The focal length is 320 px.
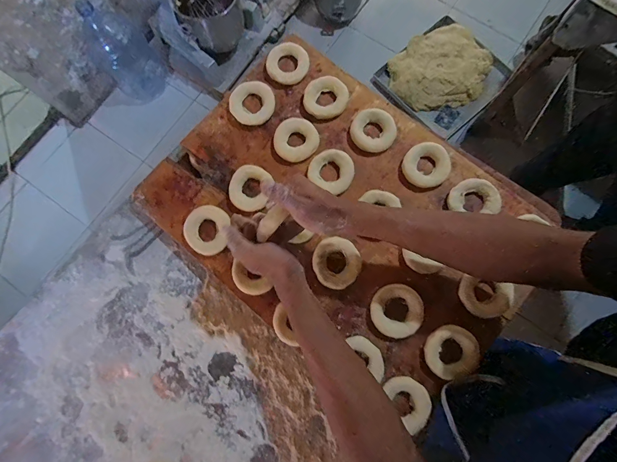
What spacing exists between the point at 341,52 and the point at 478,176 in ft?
4.812

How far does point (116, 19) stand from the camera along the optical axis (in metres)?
1.445

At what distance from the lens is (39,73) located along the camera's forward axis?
4.398 feet

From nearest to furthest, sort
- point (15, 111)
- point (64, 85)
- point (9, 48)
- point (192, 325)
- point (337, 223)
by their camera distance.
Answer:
point (337, 223) < point (192, 325) < point (9, 48) < point (64, 85) < point (15, 111)

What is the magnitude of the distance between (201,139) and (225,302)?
28.5cm

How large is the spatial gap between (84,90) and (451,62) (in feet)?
5.656

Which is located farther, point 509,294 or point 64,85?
point 64,85

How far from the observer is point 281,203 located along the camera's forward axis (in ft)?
1.184

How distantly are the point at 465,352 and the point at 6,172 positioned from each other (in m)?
2.096

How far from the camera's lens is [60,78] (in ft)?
4.610

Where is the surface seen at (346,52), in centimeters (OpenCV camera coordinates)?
(20.5, -95.5, 169.0)

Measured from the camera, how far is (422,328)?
0.485 m

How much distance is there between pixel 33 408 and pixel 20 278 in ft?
4.617

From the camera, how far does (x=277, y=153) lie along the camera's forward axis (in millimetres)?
541

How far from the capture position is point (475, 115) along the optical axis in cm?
148.3

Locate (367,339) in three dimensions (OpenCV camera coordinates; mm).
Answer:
(88, 164, 479)

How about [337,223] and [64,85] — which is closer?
[337,223]

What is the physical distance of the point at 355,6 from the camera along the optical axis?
1554mm

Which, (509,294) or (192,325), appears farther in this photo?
(192,325)

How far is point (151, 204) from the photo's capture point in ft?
1.776

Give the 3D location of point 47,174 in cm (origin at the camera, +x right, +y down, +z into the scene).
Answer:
(-130.5, -28.2, 158.3)

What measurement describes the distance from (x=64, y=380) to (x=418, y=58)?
1.698 metres

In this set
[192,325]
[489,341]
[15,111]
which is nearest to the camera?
[489,341]
